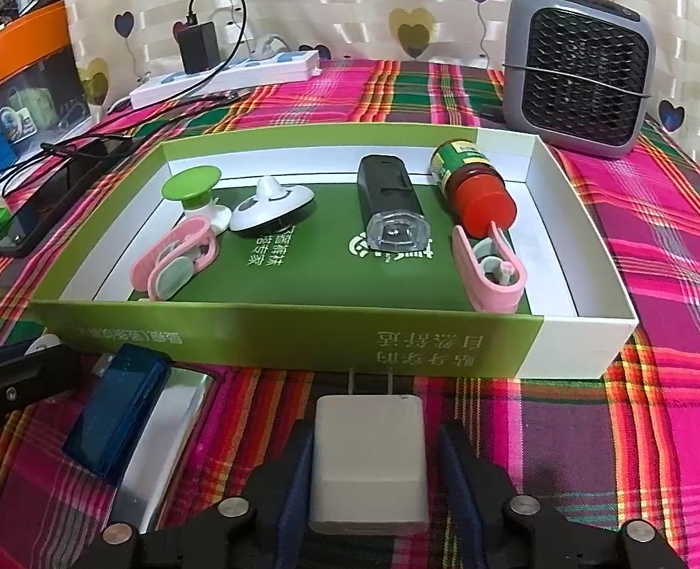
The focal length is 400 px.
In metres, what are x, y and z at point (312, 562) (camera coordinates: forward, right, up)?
(0.094, -0.012, -0.079)

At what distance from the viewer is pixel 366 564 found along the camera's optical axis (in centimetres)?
9.2

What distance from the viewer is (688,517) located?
3.22 inches

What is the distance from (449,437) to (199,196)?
15.8 centimetres

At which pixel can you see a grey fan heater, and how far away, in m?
(580,73), 0.221 m

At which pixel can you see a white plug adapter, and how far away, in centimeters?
(371, 466), 9.7 centimeters

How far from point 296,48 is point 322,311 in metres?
0.51

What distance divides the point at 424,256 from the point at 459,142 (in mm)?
71

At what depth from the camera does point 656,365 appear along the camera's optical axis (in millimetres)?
129

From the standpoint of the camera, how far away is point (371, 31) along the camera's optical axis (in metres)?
0.46

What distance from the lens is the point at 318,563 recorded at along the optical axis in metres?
0.09

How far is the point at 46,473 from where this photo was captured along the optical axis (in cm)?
11.2

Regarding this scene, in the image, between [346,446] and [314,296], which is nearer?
[346,446]

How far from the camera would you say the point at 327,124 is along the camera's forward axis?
21.8 cm

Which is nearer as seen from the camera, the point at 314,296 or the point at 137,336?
the point at 137,336

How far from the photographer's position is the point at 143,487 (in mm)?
104

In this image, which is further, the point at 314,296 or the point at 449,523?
the point at 314,296

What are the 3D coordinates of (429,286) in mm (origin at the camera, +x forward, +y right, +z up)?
(167, 34, -1)

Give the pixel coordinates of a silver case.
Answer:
(165, 446)

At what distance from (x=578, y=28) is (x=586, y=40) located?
0.01 metres
